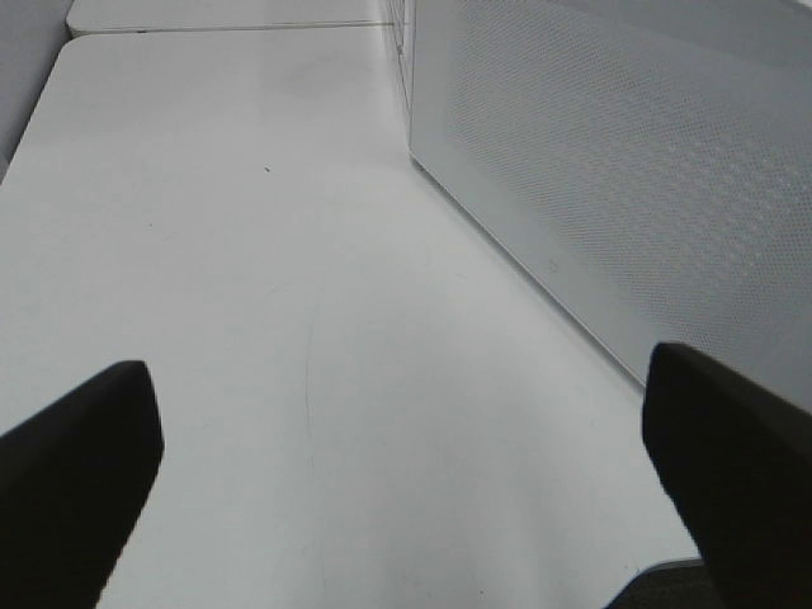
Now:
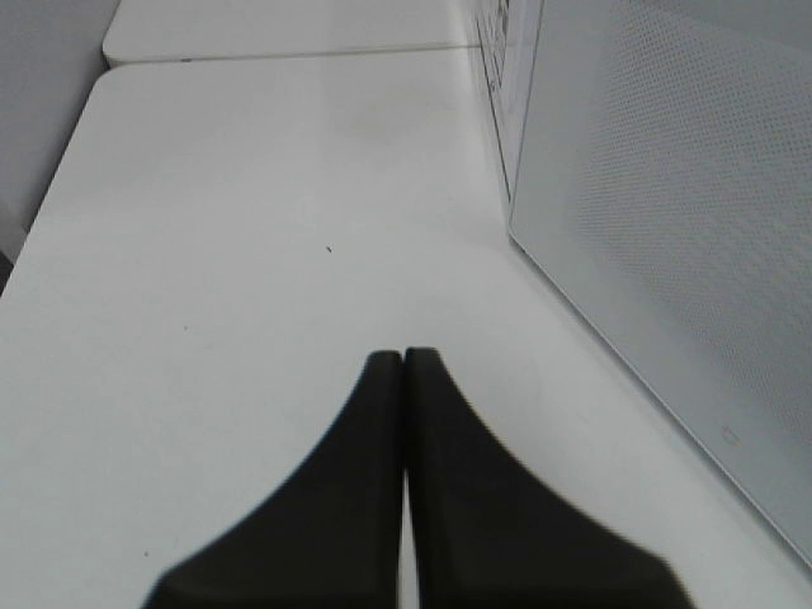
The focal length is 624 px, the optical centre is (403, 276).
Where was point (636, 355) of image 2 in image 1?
[498, 230]
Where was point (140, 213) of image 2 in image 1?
[108, 147]
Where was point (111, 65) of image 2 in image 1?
[74, 35]
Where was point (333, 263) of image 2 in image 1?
[272, 181]
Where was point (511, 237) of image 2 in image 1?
[413, 158]
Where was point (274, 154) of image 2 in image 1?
[221, 103]
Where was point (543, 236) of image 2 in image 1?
[433, 150]
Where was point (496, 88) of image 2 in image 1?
[402, 50]
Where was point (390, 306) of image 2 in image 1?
[318, 210]
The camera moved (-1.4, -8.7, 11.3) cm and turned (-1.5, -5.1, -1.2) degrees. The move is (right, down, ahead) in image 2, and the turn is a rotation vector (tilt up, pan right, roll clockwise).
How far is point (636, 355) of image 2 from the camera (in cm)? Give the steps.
Same point in image 1: (498, 230)
Lens distortion: small
Without the rotation = (498, 230) rotated by (1.5, 5.1, 1.2) degrees = (557, 215)
Disparity in y = 215 - 355 = -140 px
Pixels from centre = 215 - 276 = -61 px
Depth = (focal length × move down - pixels from centre × move ahead) / disparity = (624 × (-8.7) - (-61) × 11.3) / (-140) = (-5428.8 - (-689.3)) / (-140) = -4739.5 / (-140) = 33.9 cm
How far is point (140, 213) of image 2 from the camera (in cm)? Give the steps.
Same point in image 1: (108, 147)
Lens distortion: small
Without the rotation = (108, 147) rotated by (1.5, 5.1, 1.2) degrees = (175, 130)
Disparity in y = 130 - 213 = -83 px
Pixels from centre = 130 - 276 = -146 px
Depth = (focal length × move down - pixels from centre × move ahead) / disparity = (624 × (-8.7) - (-146) × 11.3) / (-83) = (-5428.8 - (-1649.8)) / (-83) = -3779 / (-83) = 45.5 cm
